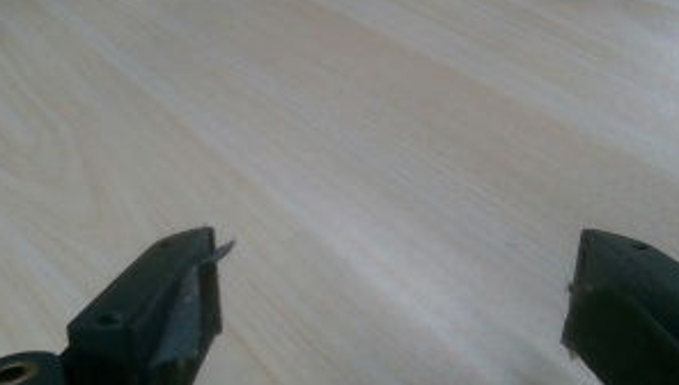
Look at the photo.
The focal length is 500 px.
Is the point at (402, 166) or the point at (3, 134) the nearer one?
Closer: the point at (402, 166)
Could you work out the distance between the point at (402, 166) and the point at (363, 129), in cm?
Straight line: 2.2 cm.
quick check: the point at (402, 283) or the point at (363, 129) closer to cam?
The point at (402, 283).
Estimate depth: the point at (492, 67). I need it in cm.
Around 18.3 cm.
